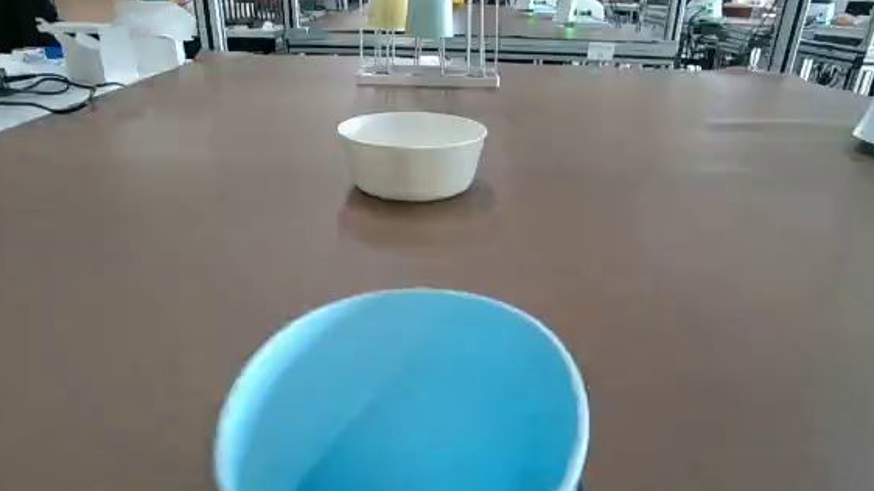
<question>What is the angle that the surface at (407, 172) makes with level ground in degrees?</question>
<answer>81</answer>
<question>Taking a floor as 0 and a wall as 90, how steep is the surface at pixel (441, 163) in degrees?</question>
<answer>80</answer>
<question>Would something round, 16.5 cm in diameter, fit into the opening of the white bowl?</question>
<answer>nope</answer>
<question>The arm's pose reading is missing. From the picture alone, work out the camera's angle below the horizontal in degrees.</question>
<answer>23</answer>
